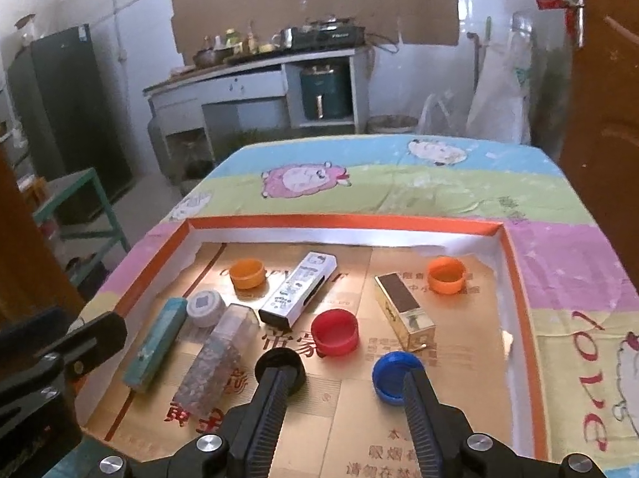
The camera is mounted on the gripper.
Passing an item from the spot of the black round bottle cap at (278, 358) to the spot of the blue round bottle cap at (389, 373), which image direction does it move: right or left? right
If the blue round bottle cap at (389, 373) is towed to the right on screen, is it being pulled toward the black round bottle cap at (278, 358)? no
